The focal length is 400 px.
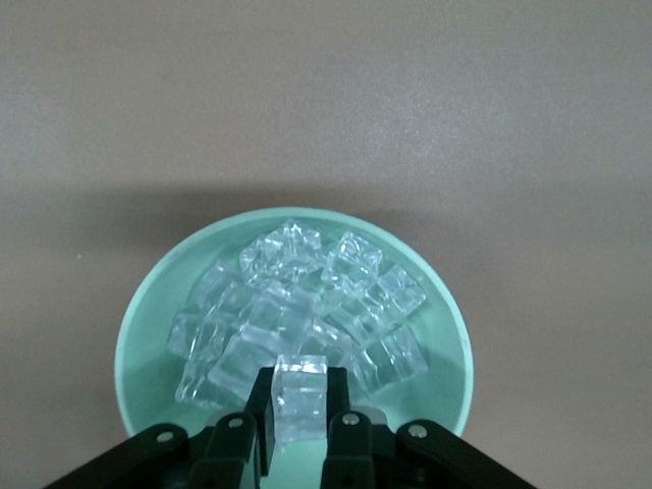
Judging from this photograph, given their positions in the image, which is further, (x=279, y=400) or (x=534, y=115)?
(x=534, y=115)

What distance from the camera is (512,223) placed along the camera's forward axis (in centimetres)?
19.0

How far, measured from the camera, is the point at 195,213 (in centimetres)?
19.0

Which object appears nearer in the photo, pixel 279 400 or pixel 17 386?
pixel 279 400

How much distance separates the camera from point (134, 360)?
152mm

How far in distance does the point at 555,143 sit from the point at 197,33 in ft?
0.565

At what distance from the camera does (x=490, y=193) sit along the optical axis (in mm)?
187

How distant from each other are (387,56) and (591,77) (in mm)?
93

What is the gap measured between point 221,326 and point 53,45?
0.148 m

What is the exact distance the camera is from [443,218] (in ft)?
0.622

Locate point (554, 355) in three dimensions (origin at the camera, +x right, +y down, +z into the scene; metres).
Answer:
(0.117, 0.056, 0.202)

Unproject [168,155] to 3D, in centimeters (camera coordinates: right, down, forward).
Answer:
(-7.5, -4.3, 18.5)

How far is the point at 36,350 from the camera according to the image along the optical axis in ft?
0.668

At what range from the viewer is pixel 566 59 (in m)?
0.176

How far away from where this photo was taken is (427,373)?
0.549 feet

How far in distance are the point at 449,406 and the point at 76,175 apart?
196 millimetres

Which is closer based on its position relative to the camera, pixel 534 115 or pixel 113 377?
pixel 534 115
